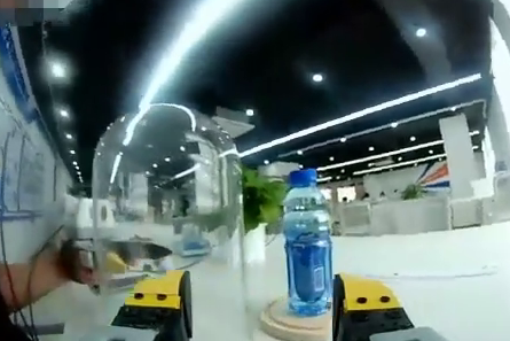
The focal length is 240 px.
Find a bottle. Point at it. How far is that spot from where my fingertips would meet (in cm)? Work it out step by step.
Where the fingertips would meet: pixel (283, 256), depth ~ 12.8 cm
Bottle: pixel (307, 239), depth ~ 30.4 cm
Forward = object depth - fingertip depth = 30.4 - 12.8 = 17.6 cm
Right of the fingertips ~ 4.7 cm
Down from the fingertips ~ 5.2 cm
Total distance = sqrt(forward**2 + right**2 + down**2) = sqrt(17.6**2 + 4.7**2 + 5.2**2) = 18.9 cm
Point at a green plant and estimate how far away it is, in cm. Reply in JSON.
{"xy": [415, 191], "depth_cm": 328.6}
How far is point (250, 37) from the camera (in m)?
2.630
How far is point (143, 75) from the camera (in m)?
2.973
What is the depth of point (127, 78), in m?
2.986
